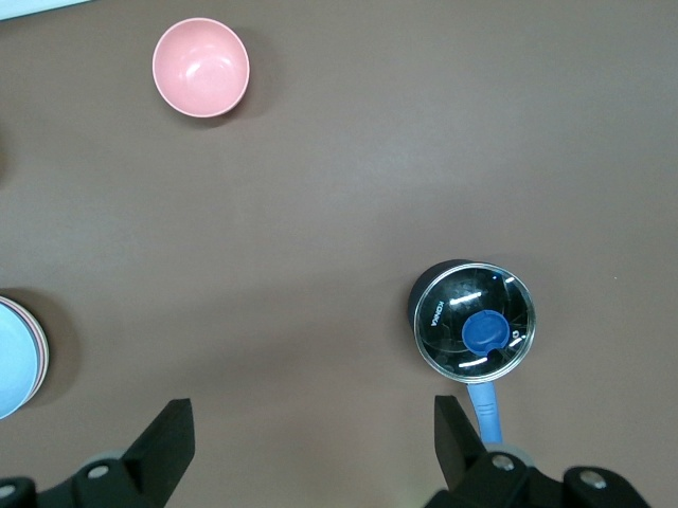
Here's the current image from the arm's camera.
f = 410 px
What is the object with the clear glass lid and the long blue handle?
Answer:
A small cooking pot or pan
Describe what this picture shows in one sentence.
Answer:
A pink bowl, a lidded pan with a blue handle and a stack of round dishes with a light blue one on top sit on a plain grey-brown surface, with black gripper parts at the bottom edge.
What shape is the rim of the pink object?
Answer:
Round
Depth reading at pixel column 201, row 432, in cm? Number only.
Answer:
68.2
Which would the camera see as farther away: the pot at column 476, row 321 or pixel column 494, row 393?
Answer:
pixel column 494, row 393
